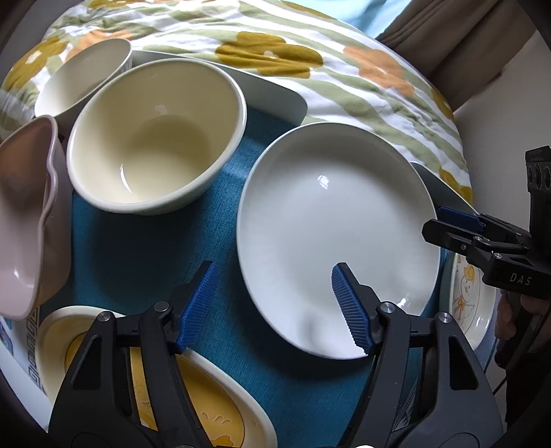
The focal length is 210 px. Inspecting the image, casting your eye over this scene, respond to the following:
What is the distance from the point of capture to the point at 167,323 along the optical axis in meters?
0.067

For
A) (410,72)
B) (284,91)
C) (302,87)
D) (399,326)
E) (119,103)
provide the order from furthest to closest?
(410,72) → (302,87) → (284,91) → (119,103) → (399,326)

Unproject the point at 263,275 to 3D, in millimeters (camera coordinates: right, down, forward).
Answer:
(-7, 38, 124)

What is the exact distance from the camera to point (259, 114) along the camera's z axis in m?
0.174

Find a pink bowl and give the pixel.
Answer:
(23, 224)

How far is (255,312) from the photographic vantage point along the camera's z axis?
0.135m

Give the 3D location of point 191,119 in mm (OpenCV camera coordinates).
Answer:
(-66, -74, 146)

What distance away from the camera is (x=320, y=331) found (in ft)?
0.401

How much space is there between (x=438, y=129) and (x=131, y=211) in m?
0.871

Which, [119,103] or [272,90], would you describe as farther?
[272,90]

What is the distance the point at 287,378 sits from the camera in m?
0.123

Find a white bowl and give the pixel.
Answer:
(82, 72)

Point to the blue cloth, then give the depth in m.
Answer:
(137, 258), 0.125 m

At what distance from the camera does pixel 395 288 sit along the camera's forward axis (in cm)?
14.9

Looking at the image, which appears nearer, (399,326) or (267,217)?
(399,326)

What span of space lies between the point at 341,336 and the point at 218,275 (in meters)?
0.095

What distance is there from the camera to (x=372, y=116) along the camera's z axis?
477mm

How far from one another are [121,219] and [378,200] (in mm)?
212

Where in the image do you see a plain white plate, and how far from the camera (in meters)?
[337, 234], 0.155 meters

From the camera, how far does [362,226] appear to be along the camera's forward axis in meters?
0.162

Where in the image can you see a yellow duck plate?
(206, 406)

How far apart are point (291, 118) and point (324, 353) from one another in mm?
185

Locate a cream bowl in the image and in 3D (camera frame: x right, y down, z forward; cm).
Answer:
(155, 138), at (-9.8, -6.1, 14.4)
